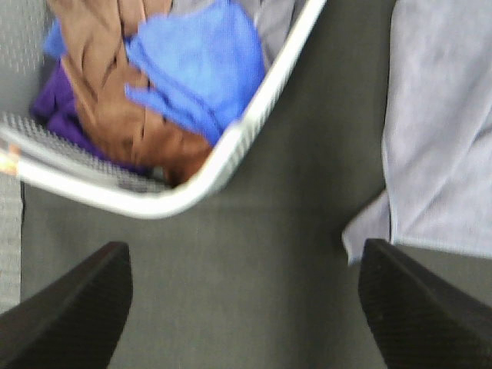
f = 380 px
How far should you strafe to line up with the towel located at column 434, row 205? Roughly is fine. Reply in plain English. Roughly 8 in right for the towel located at column 434, row 205.
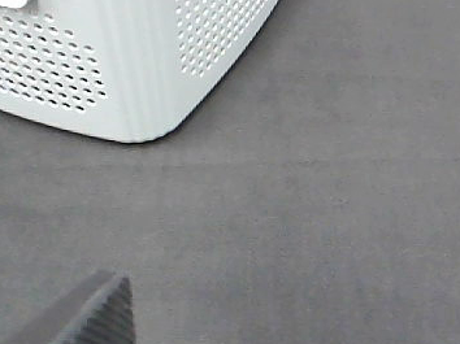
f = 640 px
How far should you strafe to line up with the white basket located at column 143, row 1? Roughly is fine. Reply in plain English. Roughly 4 in left for the white basket.
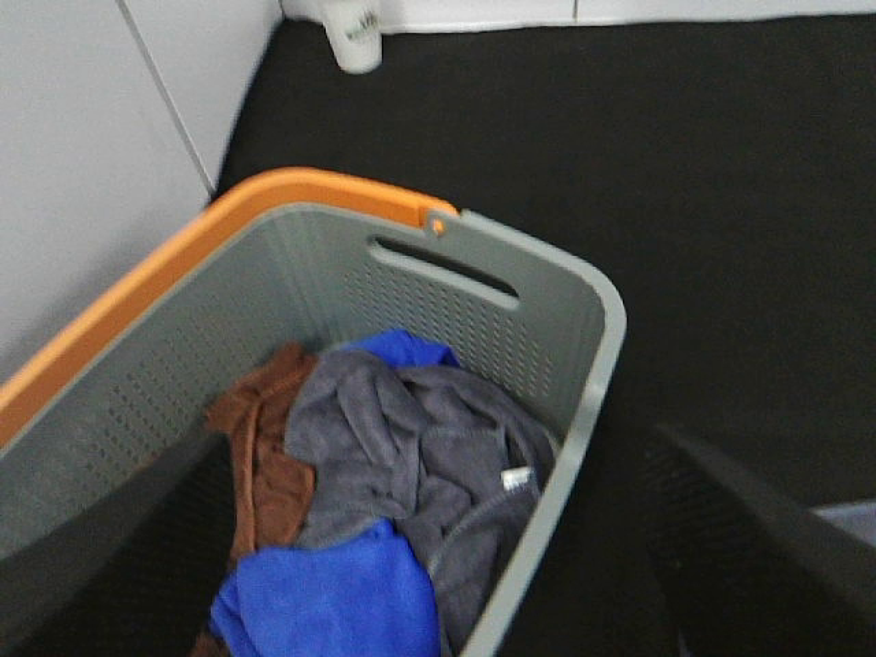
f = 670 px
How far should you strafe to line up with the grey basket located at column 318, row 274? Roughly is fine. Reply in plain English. Roughly 3 in left for the grey basket.
